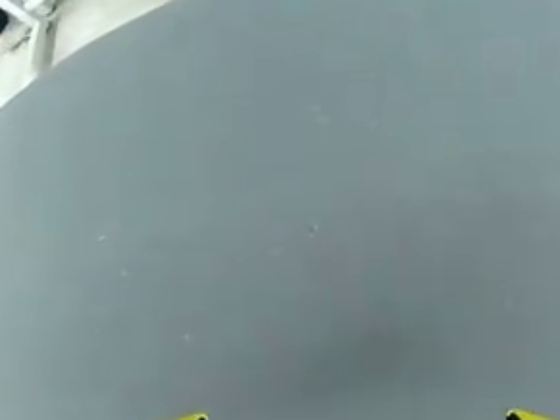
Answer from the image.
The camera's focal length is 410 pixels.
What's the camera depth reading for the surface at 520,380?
7.8in
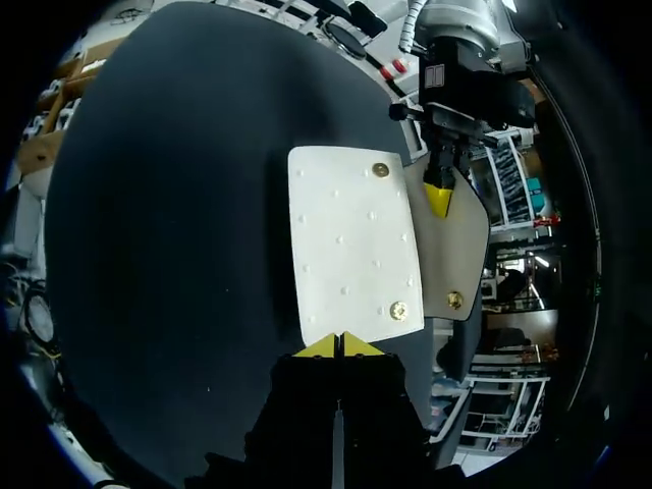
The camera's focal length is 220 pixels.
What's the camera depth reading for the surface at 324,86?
12.6in
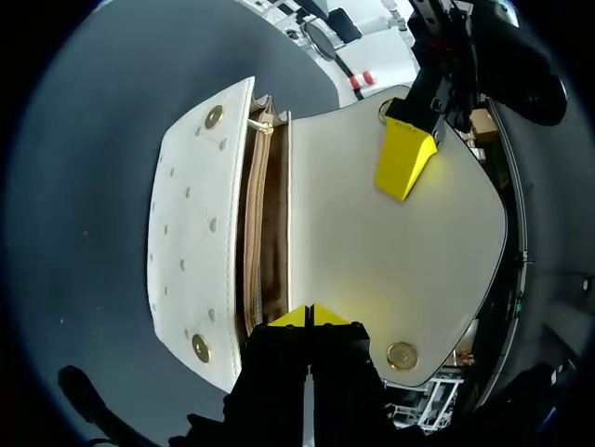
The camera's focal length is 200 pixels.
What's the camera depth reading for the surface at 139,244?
5.8in
